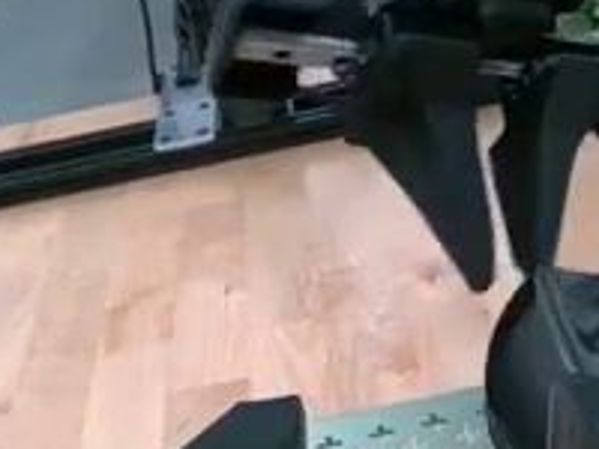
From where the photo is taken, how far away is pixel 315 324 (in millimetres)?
575

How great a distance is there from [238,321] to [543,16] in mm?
324

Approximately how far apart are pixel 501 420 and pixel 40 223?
1.868 feet

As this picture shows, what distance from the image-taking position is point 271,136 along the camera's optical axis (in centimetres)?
79.2

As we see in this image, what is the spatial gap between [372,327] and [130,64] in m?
3.169

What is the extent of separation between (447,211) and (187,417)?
10.70 inches

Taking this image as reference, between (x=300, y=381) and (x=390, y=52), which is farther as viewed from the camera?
(x=300, y=381)

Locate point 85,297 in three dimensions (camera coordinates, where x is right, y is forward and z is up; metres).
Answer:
(-0.143, 0.655, -0.050)

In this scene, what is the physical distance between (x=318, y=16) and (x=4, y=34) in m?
4.243

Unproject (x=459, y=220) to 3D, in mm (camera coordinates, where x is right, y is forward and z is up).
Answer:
(50, 300, 1)

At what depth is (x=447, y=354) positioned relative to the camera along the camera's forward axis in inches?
20.79

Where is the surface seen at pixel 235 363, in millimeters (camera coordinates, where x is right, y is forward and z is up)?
(-37, 559, -80)

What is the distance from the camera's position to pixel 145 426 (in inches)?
20.76

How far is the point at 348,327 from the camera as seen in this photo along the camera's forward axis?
0.565 m

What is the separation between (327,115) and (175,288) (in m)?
0.222

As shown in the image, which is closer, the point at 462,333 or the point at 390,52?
the point at 390,52

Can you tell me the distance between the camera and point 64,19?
167.68 inches

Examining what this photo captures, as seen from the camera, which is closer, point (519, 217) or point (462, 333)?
point (519, 217)

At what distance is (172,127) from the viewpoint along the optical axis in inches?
32.25

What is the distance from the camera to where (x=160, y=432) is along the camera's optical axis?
1.706ft

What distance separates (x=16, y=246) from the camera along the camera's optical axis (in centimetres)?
74.0
